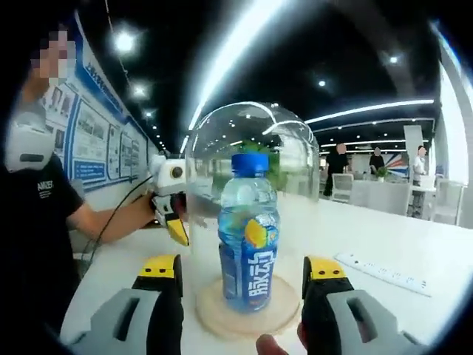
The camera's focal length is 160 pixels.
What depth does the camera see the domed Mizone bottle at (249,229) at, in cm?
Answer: About 14.4cm from the camera.
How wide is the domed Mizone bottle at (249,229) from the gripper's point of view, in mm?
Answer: It's about 64mm across.
